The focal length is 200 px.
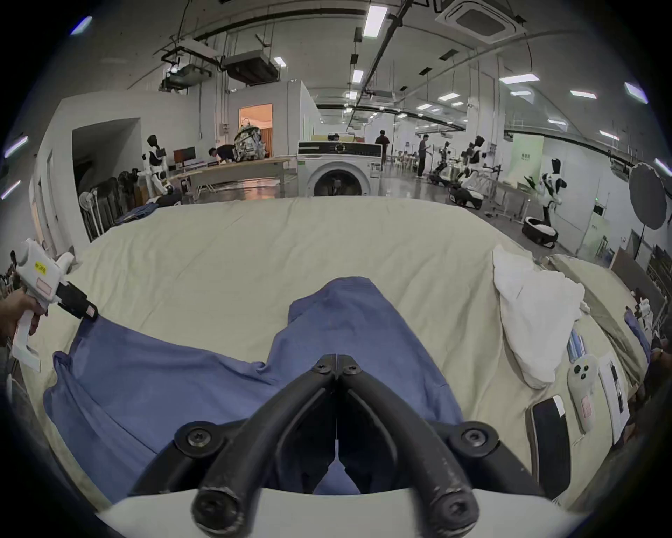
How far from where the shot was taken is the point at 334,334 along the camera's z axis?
9.90 inches

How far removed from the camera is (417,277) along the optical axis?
1.178ft

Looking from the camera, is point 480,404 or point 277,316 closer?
point 480,404

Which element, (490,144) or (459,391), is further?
(490,144)

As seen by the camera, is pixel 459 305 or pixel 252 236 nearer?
pixel 459 305

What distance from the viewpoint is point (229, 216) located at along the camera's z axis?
63.7 cm

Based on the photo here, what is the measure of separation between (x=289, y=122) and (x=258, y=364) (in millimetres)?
6545

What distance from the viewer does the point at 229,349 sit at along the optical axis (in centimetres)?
22.8

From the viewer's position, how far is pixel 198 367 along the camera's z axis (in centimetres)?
19.7

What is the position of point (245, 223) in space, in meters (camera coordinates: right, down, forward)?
(-0.281, -0.142, 0.571)

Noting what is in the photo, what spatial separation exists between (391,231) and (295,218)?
291 mm

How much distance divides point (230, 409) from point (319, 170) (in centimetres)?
139.2

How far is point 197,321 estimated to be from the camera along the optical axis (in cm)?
25.8

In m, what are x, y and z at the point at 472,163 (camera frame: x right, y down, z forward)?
(2.742, -2.126, 3.006)

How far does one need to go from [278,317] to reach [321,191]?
1.274 m

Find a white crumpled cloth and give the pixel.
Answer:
(533, 309)

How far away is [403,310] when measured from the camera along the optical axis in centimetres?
29.2

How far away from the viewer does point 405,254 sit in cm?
42.8
